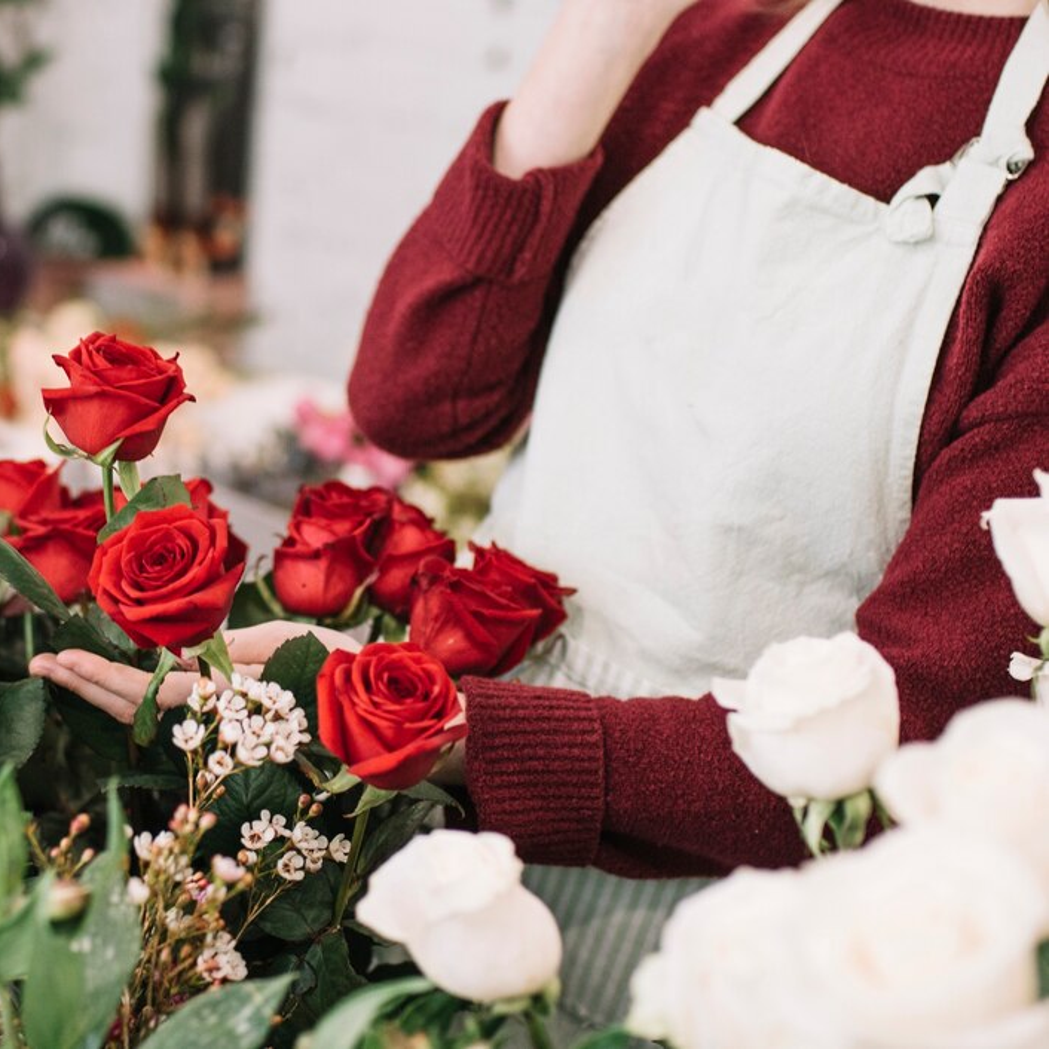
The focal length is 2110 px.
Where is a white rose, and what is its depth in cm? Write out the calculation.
Pixel: (465, 916)
Opposite edges: (387, 862), (554, 976)
Size in the image = sqrt((554 - 387)**2 + (976 - 862)**2) = 202 px
Real size ~ 7.5 cm
Distance = focal length * real size / size in the image = 2110 * 7.5 / 202 = 78.3 cm
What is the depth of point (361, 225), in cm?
274.1
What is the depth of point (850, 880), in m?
0.672
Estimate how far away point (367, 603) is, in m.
1.100
